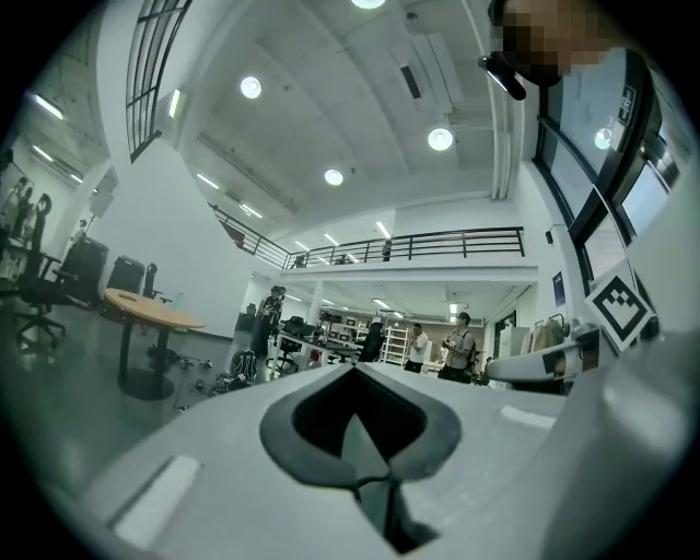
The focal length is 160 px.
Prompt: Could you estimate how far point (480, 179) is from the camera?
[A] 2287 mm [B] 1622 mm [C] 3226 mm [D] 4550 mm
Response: C

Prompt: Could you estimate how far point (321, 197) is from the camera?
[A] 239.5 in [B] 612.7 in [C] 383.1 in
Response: A

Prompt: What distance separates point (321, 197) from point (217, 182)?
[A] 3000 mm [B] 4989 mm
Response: B

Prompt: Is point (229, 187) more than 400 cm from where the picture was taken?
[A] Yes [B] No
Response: A

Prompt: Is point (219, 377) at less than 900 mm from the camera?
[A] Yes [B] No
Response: B

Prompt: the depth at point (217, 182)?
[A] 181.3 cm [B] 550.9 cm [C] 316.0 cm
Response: B

